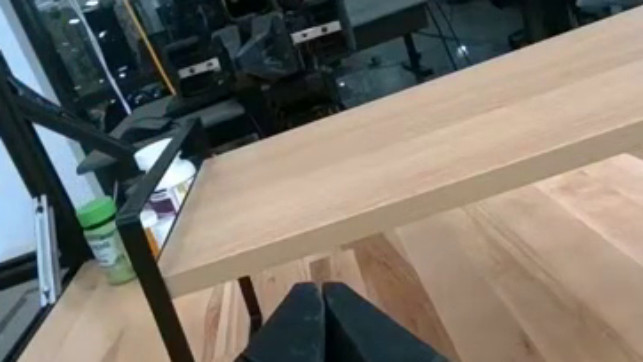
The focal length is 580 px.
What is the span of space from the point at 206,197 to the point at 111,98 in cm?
367.7

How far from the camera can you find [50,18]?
3.535 metres

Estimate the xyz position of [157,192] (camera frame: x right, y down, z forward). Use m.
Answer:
(-0.083, 0.006, 0.283)

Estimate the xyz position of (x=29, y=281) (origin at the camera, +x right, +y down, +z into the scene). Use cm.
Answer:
(-41.6, 14.2, 77.8)

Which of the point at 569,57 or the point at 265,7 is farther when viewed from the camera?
the point at 265,7

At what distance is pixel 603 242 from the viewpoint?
431 millimetres

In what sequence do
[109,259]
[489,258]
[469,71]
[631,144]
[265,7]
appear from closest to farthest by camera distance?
[631,144]
[469,71]
[489,258]
[265,7]
[109,259]

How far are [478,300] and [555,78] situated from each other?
6.41 inches

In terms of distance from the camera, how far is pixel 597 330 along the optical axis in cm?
35.0

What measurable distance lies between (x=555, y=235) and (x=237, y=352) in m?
0.264

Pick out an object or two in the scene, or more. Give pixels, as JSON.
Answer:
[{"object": "green bottle", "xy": [107, 242]}]

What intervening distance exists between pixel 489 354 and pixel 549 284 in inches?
3.09

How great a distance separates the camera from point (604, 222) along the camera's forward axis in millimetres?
456

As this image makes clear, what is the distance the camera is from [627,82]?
0.947 ft

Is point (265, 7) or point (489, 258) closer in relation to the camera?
point (489, 258)

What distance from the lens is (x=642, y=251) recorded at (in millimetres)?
409

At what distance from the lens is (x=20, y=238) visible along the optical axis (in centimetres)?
340.8

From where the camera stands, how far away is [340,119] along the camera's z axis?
41.3cm
